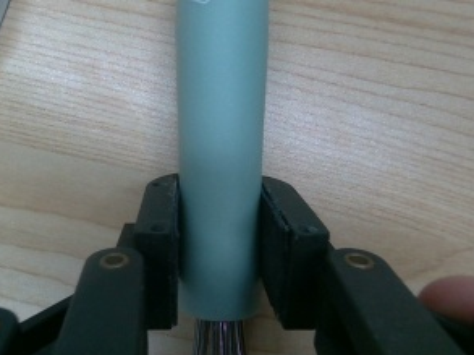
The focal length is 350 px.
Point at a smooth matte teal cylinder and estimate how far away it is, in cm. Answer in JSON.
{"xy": [222, 26], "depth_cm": 7.5}
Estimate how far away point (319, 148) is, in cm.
11.0
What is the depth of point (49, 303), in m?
0.112
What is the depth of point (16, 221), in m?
0.110
